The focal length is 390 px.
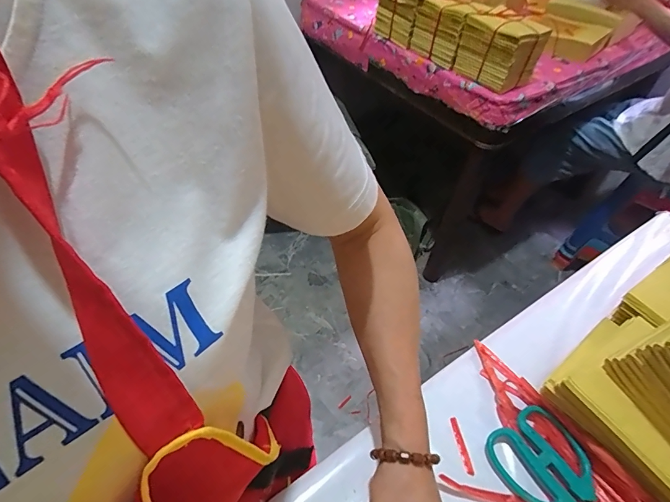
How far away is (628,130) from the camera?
50.00 inches

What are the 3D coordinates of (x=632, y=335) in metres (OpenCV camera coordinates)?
(0.309, 0.088, 0.414)

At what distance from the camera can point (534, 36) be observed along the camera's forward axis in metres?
0.918

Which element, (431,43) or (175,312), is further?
(431,43)

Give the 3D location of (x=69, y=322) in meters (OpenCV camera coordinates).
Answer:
(-0.095, 0.026, 0.137)

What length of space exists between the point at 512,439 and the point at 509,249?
1.532 m

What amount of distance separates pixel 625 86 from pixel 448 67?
2.818ft

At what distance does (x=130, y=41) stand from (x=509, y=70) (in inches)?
41.87

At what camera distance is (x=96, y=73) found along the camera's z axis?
0.135 metres

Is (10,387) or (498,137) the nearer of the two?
(10,387)

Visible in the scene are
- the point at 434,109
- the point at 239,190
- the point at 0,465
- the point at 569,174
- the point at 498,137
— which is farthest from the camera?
the point at 569,174

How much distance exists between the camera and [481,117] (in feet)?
3.517

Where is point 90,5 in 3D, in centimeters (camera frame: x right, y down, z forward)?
(-8.5, -8.5, 13.2)

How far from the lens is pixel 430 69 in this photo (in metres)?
1.142

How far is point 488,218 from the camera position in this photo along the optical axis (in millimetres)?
2008

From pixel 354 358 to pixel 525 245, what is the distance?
1021 millimetres

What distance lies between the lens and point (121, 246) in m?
0.144

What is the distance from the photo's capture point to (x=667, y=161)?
3.982 ft

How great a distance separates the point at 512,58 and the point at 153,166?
1.042m

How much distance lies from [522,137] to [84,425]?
173.4 cm

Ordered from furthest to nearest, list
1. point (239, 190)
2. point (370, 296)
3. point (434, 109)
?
point (434, 109) → point (370, 296) → point (239, 190)

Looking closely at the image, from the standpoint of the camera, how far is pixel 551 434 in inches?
15.25

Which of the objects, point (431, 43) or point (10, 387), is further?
point (431, 43)
